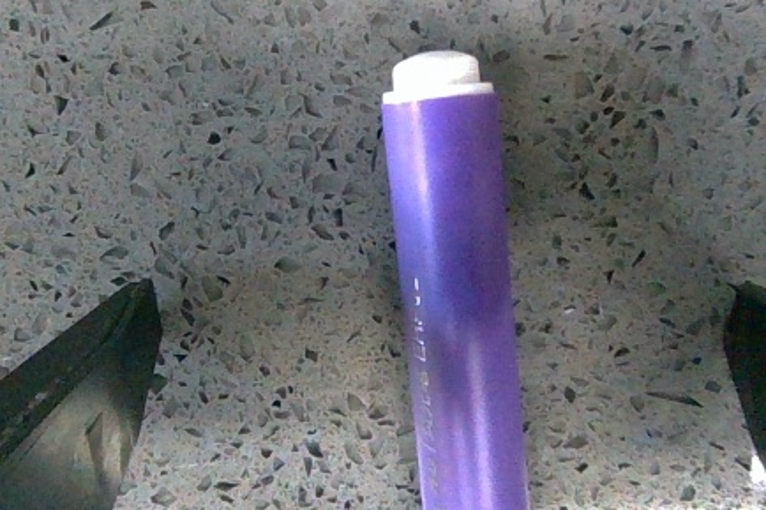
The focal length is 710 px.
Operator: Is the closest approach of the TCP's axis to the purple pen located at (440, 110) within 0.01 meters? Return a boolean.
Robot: False
